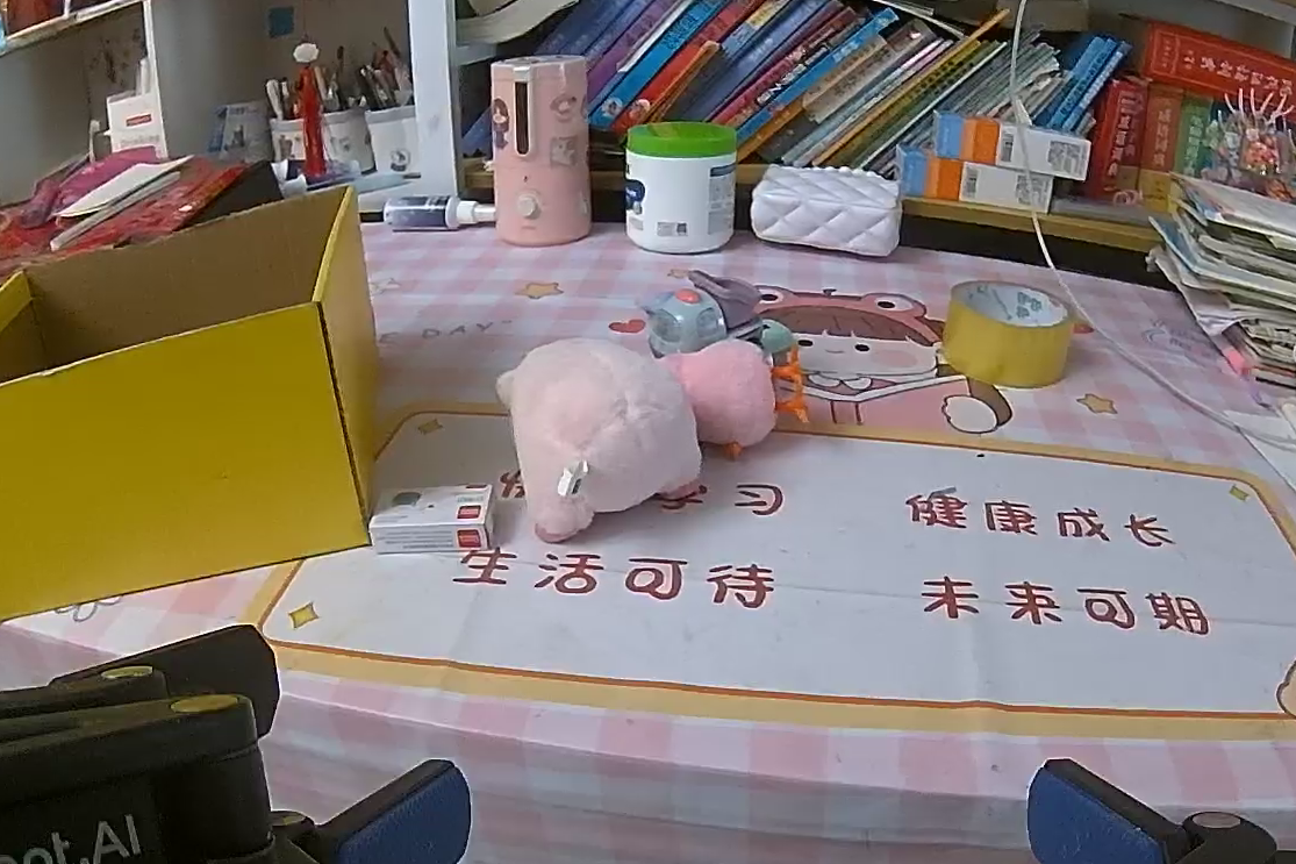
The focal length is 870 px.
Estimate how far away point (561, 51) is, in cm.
74.2
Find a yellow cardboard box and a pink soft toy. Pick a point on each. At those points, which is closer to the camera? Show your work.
Yellow cardboard box: pixel (145, 415), depth ≈ 28.9 cm
Pink soft toy: pixel (603, 426), depth ≈ 34.3 cm
Comparison: 28.9 < 34.3
Answer: yellow cardboard box
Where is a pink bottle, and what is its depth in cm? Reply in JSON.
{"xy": [539, 95], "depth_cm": 61.7}
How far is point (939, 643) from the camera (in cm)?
33.9
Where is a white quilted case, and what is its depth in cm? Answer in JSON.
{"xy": [797, 205], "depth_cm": 67.1}
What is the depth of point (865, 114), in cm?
74.8
